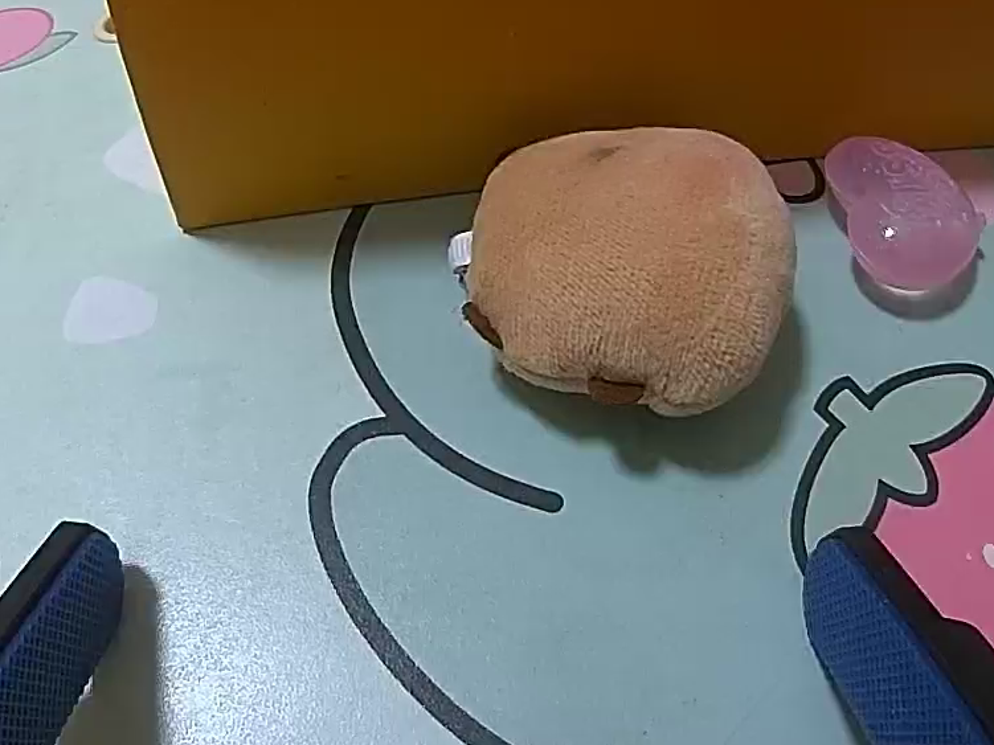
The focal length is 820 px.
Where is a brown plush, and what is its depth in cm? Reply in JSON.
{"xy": [629, 260], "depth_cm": 11.2}
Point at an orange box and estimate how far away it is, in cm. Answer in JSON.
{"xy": [327, 50], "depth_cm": 13.2}
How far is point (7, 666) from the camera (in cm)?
7.4
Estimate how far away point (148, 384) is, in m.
0.134
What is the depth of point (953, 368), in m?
0.135
